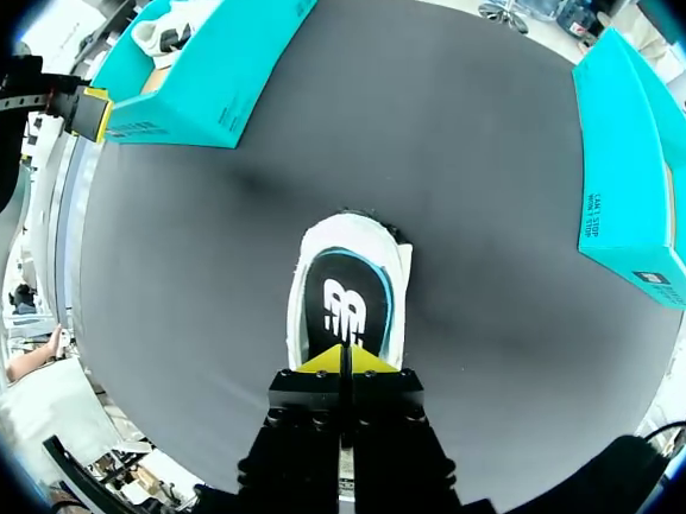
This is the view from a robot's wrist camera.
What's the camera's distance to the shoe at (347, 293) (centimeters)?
15.6 cm
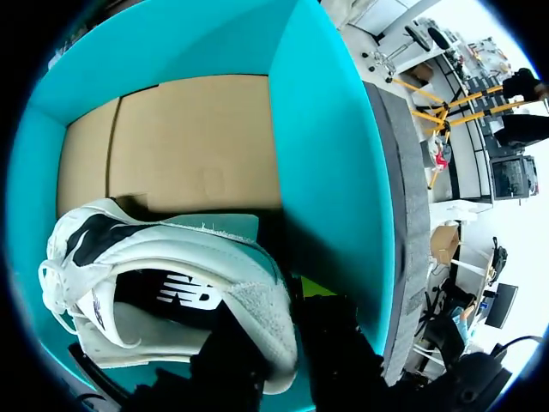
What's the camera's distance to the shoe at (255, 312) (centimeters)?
6.3 cm
